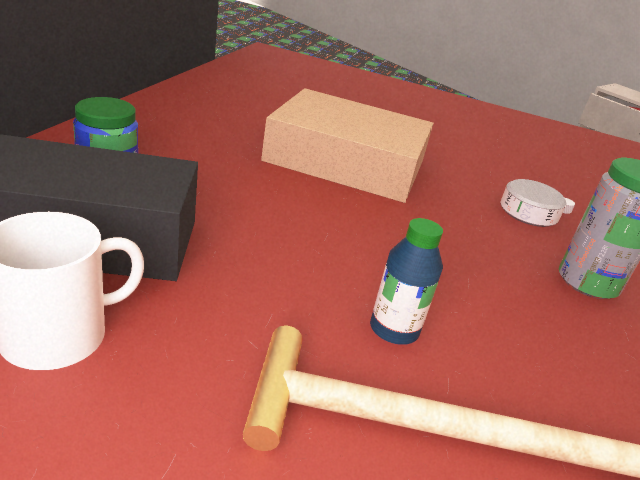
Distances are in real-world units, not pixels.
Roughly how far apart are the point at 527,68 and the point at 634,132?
6.031 feet

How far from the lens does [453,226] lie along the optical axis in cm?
75.4

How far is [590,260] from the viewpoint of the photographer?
642 mm

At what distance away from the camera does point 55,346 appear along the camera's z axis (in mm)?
433

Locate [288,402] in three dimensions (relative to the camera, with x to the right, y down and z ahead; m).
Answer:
(-0.024, 0.126, 0.439)

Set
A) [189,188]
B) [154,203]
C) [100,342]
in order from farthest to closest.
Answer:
[189,188], [154,203], [100,342]

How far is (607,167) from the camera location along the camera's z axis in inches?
41.29

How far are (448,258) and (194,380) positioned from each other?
35.3cm

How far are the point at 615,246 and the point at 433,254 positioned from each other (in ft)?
0.842

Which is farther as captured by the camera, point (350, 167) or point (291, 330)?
point (350, 167)

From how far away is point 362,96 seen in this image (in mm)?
1161

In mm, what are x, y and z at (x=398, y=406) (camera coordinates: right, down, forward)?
(61, 129, 440)

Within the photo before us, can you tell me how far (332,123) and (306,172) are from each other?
7.9cm

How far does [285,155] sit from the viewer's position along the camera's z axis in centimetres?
80.7

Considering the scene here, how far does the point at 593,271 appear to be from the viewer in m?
0.644

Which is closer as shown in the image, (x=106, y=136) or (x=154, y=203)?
(x=154, y=203)

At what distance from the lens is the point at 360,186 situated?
79.5 centimetres
